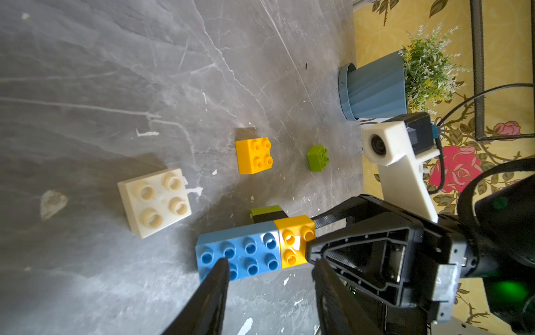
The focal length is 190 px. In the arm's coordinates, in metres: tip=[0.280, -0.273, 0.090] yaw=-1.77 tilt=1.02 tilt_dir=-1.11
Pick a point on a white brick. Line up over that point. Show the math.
White brick: at (154, 203)
Going straight down, the gripper lands at: (207, 246)
Error right in the image: about -0.030 m
Error up in the image: about 0.030 m
Image right, in the arm's axes = (cos(yaw), sin(yaw)) = (cos(-1.77), sin(-1.77)) = (-0.198, -0.980)
Image up, in the arm's axes = (-sin(yaw), cos(yaw)) = (0.980, -0.198)
Move = error right * image right + error up * image up = -0.030 * (-0.198, -0.980) + 0.030 * (0.980, -0.198) = (0.035, 0.023) m
Goal = tip + move = (0.280, -0.273) + (0.035, 0.023) = (0.315, -0.250) m
Distance to move = sqrt(0.035^2 + 0.023^2) = 0.042 m
Lined up already (within 0.02 m)? 0.042 >= 0.02, so no
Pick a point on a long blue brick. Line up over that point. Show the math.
Long blue brick: at (240, 252)
Going straight down, the gripper lands at: (207, 246)
Error right in the image: about 0.020 m
Error up in the image: about -0.006 m
Image right, in the arm's axes = (cos(yaw), sin(yaw)) = (cos(-1.77), sin(-1.77)) = (-0.198, -0.980)
Image up, in the arm's axes = (-sin(yaw), cos(yaw)) = (0.980, -0.198)
Move = error right * image right + error up * image up = 0.020 * (-0.198, -0.980) + (-0.006) * (0.980, -0.198) = (-0.010, -0.018) m
Goal = tip + move = (0.280, -0.273) + (-0.010, -0.018) = (0.270, -0.291) m
Distance to move = sqrt((-0.010)^2 + (-0.018)^2) = 0.021 m
Lined up already (within 0.02 m)? 0.021 >= 0.02, so no
